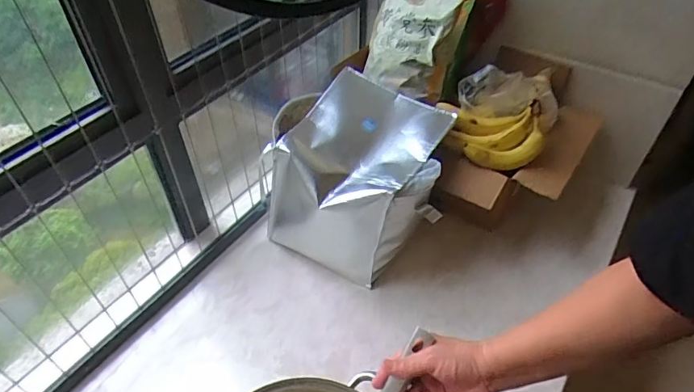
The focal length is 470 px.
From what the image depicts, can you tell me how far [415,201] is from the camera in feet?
2.904

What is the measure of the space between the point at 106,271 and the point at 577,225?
43.27 inches

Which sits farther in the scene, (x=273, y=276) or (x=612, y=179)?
(x=612, y=179)

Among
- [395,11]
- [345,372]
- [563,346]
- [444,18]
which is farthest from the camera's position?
[395,11]

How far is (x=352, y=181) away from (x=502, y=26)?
61.0cm

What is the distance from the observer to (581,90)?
1.105 metres

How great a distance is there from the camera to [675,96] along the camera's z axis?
102.6cm

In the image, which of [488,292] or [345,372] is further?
[488,292]

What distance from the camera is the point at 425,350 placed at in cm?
53.7

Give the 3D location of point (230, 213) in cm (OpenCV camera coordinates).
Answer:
(-27.5, 4.2, 110.3)

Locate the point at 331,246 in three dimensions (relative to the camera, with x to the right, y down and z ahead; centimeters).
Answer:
(-3.3, 10.3, 96.8)

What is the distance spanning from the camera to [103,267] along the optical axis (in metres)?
1.012

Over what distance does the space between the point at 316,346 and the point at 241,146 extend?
510 mm

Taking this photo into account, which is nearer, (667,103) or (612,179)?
(667,103)

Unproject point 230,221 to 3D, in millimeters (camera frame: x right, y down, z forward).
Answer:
(-275, 59, 1104)

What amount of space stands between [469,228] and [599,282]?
0.642 metres

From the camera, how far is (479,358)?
51.4cm

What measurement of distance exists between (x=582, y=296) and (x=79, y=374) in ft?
2.746

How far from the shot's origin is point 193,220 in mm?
991

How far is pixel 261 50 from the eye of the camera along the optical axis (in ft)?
3.301

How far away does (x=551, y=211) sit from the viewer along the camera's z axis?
1111mm

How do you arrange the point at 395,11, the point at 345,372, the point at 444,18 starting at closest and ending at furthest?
the point at 345,372, the point at 444,18, the point at 395,11

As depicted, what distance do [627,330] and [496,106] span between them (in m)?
0.634
